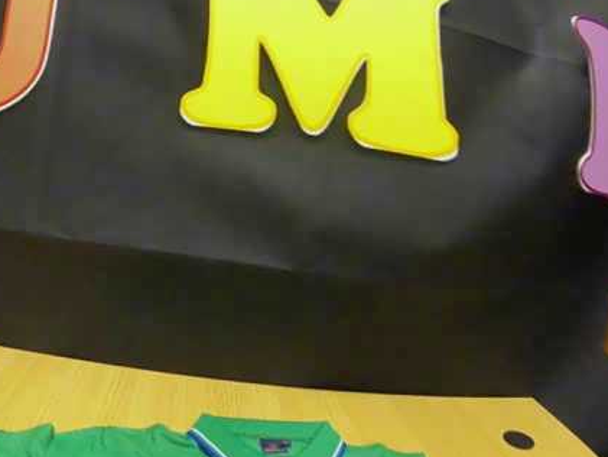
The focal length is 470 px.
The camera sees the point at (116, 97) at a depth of 49.6 centimetres.
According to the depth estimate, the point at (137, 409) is 43.5 centimetres from the camera.
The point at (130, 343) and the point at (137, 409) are 11.6 centimetres apart.
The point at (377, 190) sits 55.2 centimetres from the camera.
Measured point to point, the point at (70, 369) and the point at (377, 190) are 44.4 centimetres apart.
